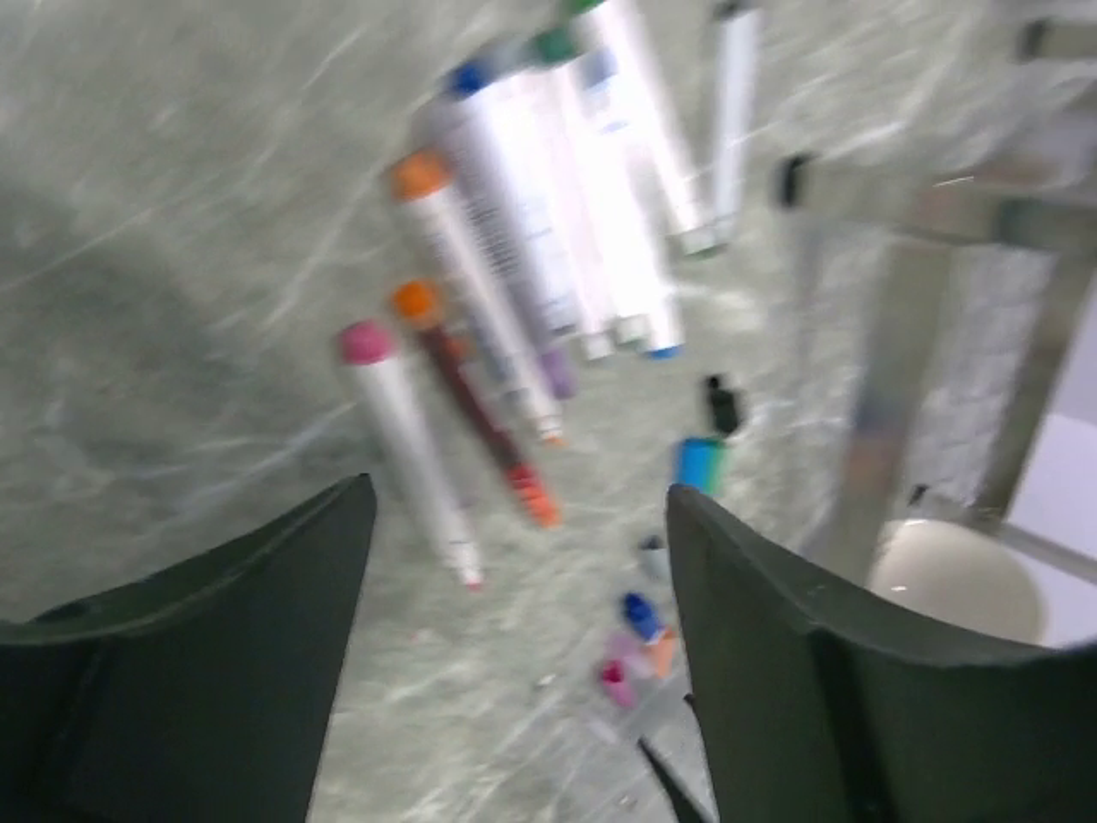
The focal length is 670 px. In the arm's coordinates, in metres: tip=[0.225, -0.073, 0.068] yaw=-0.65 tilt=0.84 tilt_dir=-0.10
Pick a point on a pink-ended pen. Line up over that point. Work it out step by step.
Pink-ended pen: pixel (403, 446)
Going straight down, the gripper lands at: (381, 407)
Offset right in the image ≈ 0.006 m
Offset up in the image ≈ -0.017 m
Image right, in the arm's axes = (cos(yaw), sin(yaw)) = (cos(-0.65), sin(-0.65)) = (0.796, -0.605)
Image up, in the arm's axes = (-sin(yaw), cos(yaw)) = (0.605, 0.796)
Move = offset right · image right + offset up · image up = 0.006 · (0.796, -0.605) + (-0.017) · (0.605, 0.796) = (-0.006, -0.017) m
Goal = tip + move = (0.225, -0.073) + (-0.006, -0.017) = (0.219, -0.090) m
Distance to move = √((-0.006)² + (-0.017)²) = 0.018 m
Lined up to begin with (within 0.02 m)? 0.018 < 0.02, so yes
